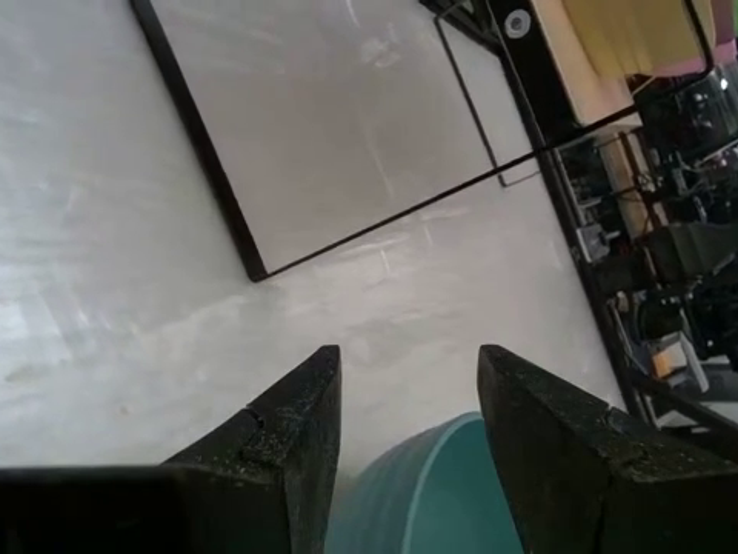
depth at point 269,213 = 9.7 inches
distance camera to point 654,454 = 2.4 inches
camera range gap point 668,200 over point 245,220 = 58.5 inches
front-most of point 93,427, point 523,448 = Point 523,448
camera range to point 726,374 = 72.1 inches
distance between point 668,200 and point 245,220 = 73.1 inches
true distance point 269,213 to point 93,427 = 5.0 inches
